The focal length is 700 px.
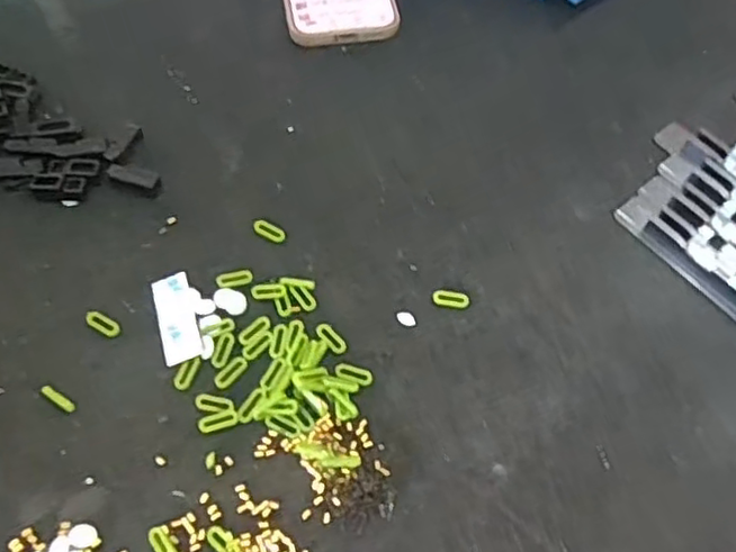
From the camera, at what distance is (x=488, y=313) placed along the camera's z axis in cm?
39.0

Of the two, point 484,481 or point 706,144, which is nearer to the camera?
point 484,481

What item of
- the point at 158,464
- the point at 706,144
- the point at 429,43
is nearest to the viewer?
the point at 158,464

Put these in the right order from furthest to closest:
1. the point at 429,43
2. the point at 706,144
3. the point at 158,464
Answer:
the point at 429,43, the point at 706,144, the point at 158,464

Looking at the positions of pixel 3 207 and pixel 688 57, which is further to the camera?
pixel 688 57

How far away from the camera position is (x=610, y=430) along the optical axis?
0.360 m

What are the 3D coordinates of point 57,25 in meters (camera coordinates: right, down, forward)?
(-0.217, -0.176, 0.479)

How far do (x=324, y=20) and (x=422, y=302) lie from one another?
22.1 cm

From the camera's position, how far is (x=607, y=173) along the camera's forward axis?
1.441 ft

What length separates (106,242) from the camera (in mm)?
398

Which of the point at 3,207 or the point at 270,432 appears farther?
the point at 3,207

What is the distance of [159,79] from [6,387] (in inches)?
8.60

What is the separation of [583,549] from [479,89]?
0.933 ft

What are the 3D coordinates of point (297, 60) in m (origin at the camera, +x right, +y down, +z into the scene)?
(-0.048, -0.148, 0.474)

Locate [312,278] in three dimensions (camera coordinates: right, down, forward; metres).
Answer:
(-0.031, 0.001, 0.395)

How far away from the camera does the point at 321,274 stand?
39.6cm

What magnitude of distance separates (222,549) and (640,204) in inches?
11.89

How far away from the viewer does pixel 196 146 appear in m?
0.435

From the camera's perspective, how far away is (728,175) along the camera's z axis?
42.1 centimetres

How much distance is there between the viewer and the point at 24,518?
12.83 inches

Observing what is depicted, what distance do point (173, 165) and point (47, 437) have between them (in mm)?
172

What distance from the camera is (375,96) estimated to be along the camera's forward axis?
45.2cm

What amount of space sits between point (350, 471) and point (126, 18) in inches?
13.85
